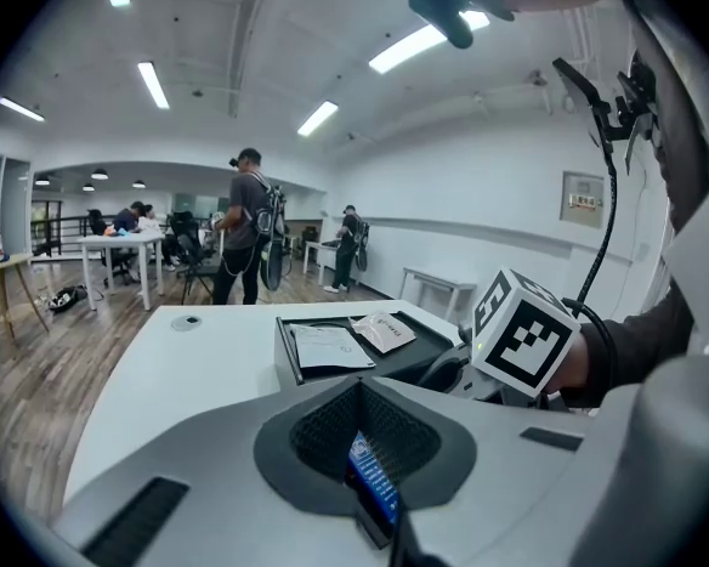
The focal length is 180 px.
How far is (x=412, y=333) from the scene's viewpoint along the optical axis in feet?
0.913

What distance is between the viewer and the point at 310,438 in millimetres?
62

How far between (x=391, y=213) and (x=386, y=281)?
3.921 ft

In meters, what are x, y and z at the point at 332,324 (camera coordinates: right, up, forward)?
(-0.035, -0.064, 0.279)

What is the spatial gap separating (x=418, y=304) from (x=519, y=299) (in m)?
2.690

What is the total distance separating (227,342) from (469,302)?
243.5 cm

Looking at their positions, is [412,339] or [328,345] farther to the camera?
[412,339]

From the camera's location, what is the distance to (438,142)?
7.230 feet

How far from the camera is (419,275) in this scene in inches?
82.86

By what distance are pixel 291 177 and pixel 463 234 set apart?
3.875 metres

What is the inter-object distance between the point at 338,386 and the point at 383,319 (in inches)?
8.18

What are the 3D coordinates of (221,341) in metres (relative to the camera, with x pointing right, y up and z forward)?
(-0.237, -0.103, 0.278)

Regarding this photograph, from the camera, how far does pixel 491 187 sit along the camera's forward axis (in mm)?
1746

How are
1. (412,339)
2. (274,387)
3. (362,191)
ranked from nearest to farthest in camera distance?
1. (274,387)
2. (412,339)
3. (362,191)

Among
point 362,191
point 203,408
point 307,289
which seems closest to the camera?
point 203,408

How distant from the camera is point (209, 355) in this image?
240 millimetres

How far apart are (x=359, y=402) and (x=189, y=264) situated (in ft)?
9.873

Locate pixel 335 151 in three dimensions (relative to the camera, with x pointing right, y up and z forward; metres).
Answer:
(-0.463, 3.239, 3.938)

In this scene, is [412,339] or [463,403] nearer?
[463,403]

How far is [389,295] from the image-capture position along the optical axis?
10.432 ft

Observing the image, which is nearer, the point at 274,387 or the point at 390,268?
the point at 274,387

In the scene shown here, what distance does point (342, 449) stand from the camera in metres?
0.081

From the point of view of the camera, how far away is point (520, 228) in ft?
5.049
